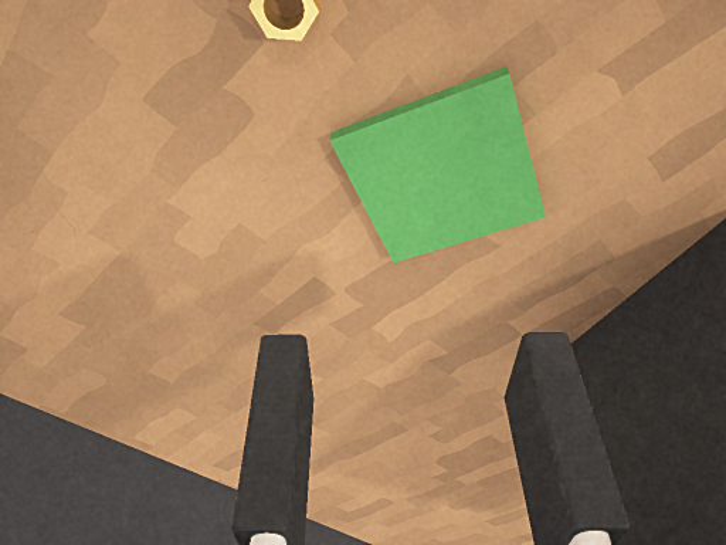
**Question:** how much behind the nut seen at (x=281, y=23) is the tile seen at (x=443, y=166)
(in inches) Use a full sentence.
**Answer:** From the camera, the tile seen at (x=443, y=166) is more distant than the nut seen at (x=281, y=23) by 1.0in.

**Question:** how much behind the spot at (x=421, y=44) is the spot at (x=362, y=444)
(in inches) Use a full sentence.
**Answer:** From the camera, the spot at (x=362, y=444) is more distant than the spot at (x=421, y=44) by 5.0in.

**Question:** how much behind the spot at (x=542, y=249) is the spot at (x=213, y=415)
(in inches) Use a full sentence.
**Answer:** From the camera, the spot at (x=213, y=415) is more distant than the spot at (x=542, y=249) by 2.6in.

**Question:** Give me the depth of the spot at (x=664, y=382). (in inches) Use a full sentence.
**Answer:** The depth at the spot at (x=664, y=382) is 6.7in.

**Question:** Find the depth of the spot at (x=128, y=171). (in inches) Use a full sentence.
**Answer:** Along the camera's viewing axis, the spot at (x=128, y=171) is 6.3in out.

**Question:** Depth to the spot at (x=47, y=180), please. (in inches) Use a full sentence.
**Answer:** The distance between the camera and the spot at (x=47, y=180) comes out to 6.4in.

